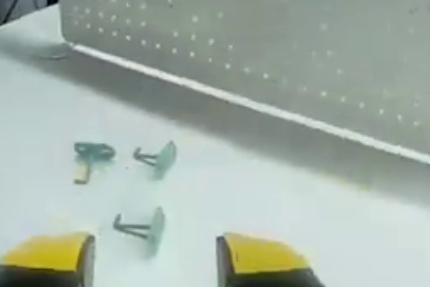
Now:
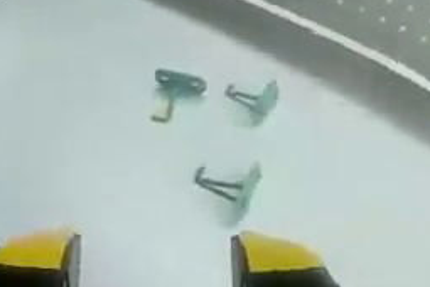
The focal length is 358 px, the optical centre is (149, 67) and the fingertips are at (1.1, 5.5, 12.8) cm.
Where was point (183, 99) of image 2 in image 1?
[98, 164]
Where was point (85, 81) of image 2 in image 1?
[15, 156]
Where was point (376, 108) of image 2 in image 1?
[267, 152]
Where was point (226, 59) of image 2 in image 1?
[132, 127]
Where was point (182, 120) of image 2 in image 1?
[98, 181]
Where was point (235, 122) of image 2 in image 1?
[141, 178]
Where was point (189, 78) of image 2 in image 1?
[101, 147]
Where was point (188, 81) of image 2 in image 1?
[100, 149]
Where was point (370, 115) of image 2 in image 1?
[261, 158]
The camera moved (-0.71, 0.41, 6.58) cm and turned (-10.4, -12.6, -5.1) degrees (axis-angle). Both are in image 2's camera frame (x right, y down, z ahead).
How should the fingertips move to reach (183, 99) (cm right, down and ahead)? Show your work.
Match in image 1: (98, 164)
Lens distortion: too large to triangulate
Estimated depth: about 29.9 cm
Right of the camera = (x - centre x) * depth / focal length = (183 - 149) * 29.9 / 358 = 2.8 cm
Down from the camera = (y - centre y) * depth / focal length = (99 - 67) * 29.9 / 358 = 2.7 cm
Offset = (right, down, depth) - fingertips = (2.8, 2.7, 29.9) - (1.1, 5.5, 12.8) = (1.7, -2.8, 17.1) cm
Is that point where the fingertips would close? no
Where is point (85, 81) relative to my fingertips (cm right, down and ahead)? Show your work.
Match in image 1: (15, 156)
Lens distortion: too large to triangulate
Estimated depth: about 32.0 cm
Right of the camera: about -5.9 cm
Down from the camera: about 1.3 cm
Offset = (right, down, depth) - fingertips = (-5.9, 1.3, 32.0) - (1.1, 5.5, 12.8) = (-7.0, -4.2, 19.2) cm
Is that point where the fingertips would close? no
